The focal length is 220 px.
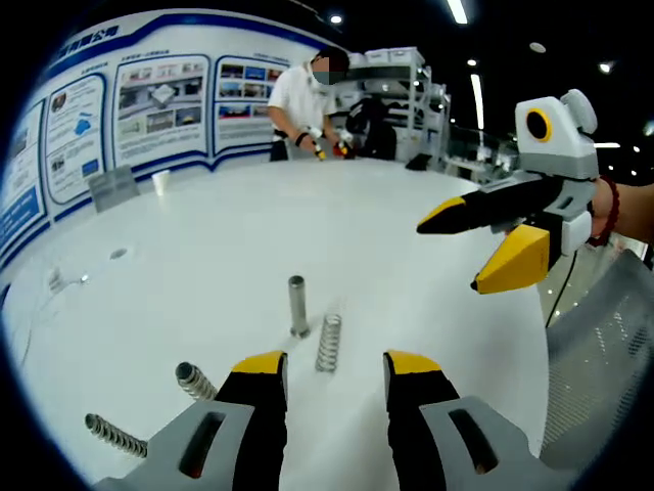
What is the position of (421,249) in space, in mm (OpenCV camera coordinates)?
(140, -3, 321)

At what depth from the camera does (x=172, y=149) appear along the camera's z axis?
1.41 metres

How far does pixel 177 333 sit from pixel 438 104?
3746 millimetres

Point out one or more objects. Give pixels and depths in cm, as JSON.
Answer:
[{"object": "pin", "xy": [298, 305], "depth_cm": 15.5}]

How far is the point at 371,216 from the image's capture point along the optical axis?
0.43 meters

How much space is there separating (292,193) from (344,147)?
3.168ft

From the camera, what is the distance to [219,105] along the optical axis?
5.124 ft

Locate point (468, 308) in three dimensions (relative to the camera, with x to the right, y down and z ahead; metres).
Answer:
(0.154, 0.065, 0.205)

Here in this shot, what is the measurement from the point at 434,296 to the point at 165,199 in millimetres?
747

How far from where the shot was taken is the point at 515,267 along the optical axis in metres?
0.07

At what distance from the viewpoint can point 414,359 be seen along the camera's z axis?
0.09 m

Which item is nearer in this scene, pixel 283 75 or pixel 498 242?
pixel 498 242

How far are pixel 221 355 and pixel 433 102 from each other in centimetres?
372.6

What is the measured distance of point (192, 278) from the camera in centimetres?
22.6

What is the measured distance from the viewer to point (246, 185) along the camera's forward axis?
630mm

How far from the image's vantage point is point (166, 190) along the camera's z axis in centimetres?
60.3

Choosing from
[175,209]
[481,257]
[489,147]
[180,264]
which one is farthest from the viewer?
[489,147]

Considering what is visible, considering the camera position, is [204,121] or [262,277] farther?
[204,121]
